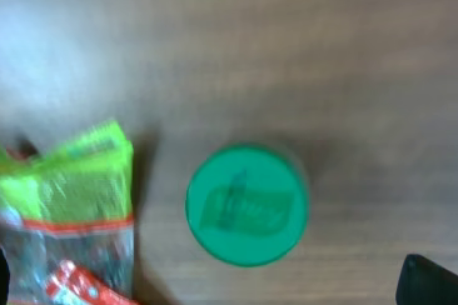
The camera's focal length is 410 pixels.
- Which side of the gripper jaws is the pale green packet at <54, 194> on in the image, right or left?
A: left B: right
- A
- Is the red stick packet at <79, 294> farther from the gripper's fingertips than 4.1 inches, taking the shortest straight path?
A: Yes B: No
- A
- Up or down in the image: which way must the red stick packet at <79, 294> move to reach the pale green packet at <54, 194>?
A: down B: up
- B
